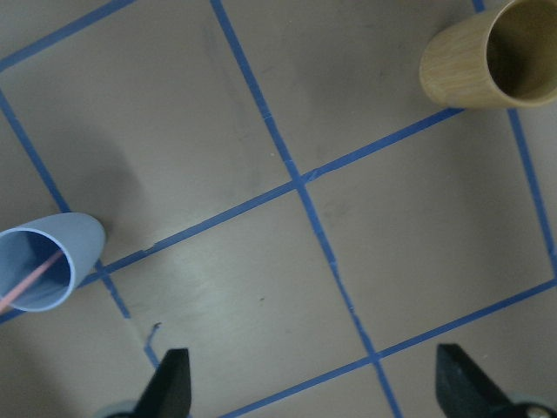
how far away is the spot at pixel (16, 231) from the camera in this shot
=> around 37.0cm
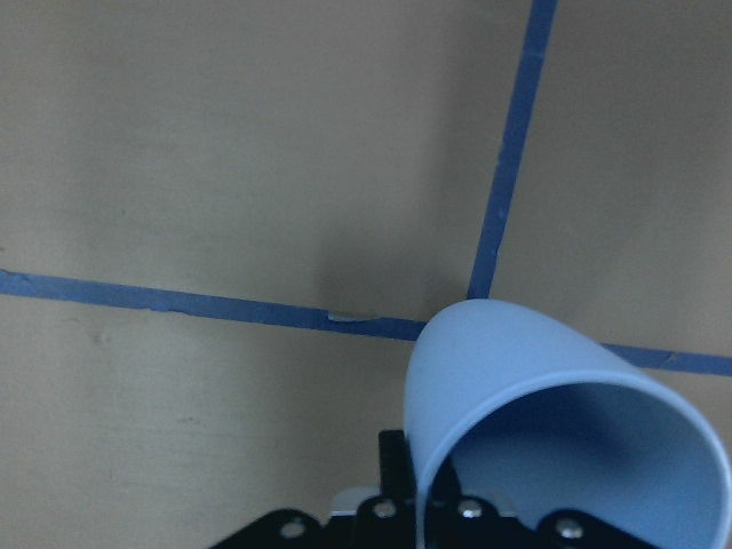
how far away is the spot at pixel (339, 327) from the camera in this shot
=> around 23.4cm
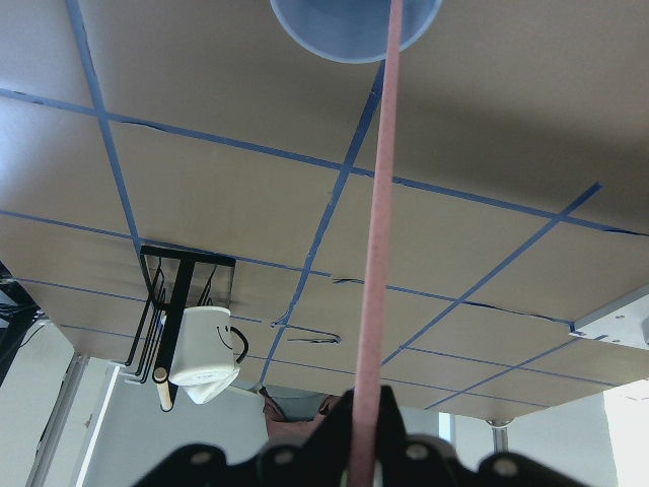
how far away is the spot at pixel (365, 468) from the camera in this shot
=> around 12.3cm
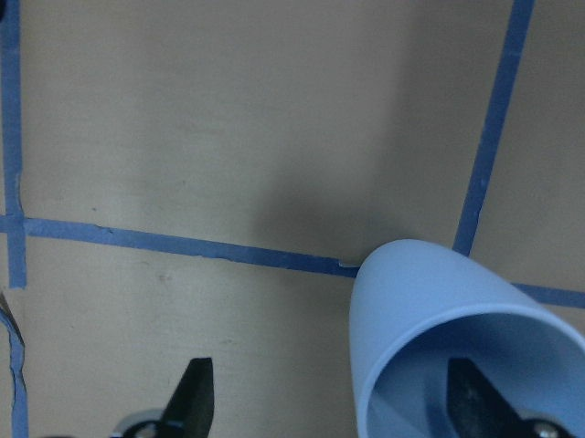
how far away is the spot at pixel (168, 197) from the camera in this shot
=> around 22.4cm
